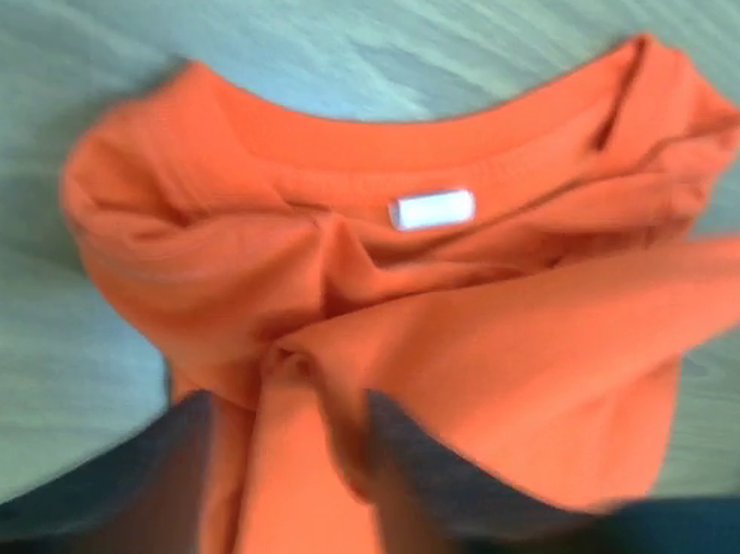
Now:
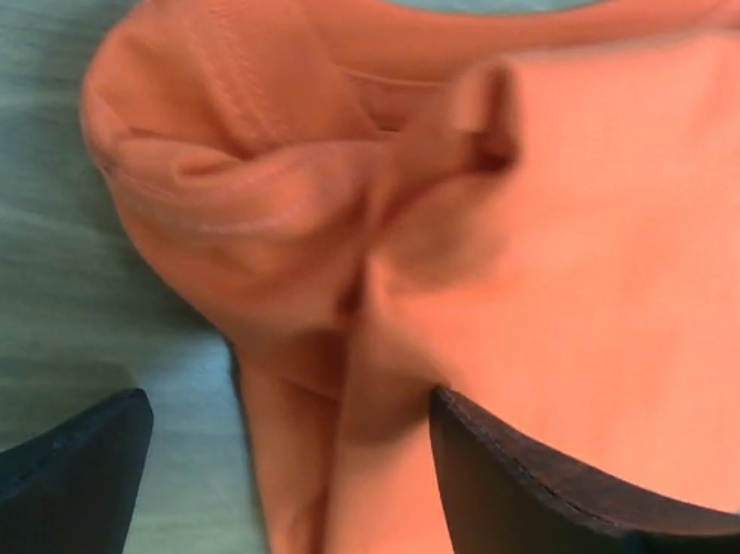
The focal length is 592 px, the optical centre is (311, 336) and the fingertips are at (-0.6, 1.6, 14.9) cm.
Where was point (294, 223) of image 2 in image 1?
[218, 275]
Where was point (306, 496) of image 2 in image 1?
[225, 490]
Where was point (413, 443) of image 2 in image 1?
[307, 449]
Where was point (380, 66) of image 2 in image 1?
[289, 158]
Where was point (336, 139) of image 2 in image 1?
[252, 211]
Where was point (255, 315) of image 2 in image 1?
[188, 341]
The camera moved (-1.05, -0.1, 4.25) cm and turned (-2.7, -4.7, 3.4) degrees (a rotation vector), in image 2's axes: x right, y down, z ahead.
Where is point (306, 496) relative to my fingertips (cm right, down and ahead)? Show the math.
Match in image 1: (225, 490)
Lens distortion: small
With the camera's turn undone = (225, 490) rotated by (2.7, 4.7, -3.4) degrees = (283, 463)
Disparity in y = 463 - 496 = -33 px
Pixels from centre = 463 - 336 = 127 px
Depth = (focal length · move down - pixels from centre · move ahead) / disparity = (592 · (-0.1) - 127 · 4.25) / (-33) = (-59.2 - 539.75) / (-33) = -598.95 / (-33) = 18.2 cm
Right of the camera = (x - centre x) · depth / focal length = (306 - 311) · 18.2 / 592 = -0.2 cm
Down from the camera = (y - centre y) · depth / focal length = (496 - 336) · 18.2 / 592 = 4.9 cm
Offset = (right, down, depth) - fingertips = (-0.2, 4.9, 18.2) - (-0.6, 1.6, 14.9) = (0.4, 3.3, 3.3) cm
Is that point where the fingertips would close? no
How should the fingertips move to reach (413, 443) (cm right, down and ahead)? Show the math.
Match in image 1: (307, 449)
Lens distortion: small
With the camera's turn undone = (307, 449) rotated by (2.7, 4.7, -3.4) degrees = (361, 419)
Disparity in x = 361 - 413 = -52 px
Pixels from centre = 361 - 311 = 50 px
Depth = (focal length · move right - pixels from centre · move ahead) / disparity = (592 · (-1.05) - 50 · 4.25) / (-52) = (-621.6 - 212.5) / (-52) = -834.1 / (-52) = 16.0 cm
Right of the camera = (x - centre x) · depth / focal length = (413 - 311) · 16.0 / 592 = 2.8 cm
Down from the camera = (y - centre y) · depth / focal length = (443 - 336) · 16.0 / 592 = 2.9 cm
Offset = (right, down, depth) - fingertips = (2.8, 2.9, 16.0) - (-0.6, 1.6, 14.9) = (3.4, 1.3, 1.1) cm
Is that point where the fingertips would close? maybe
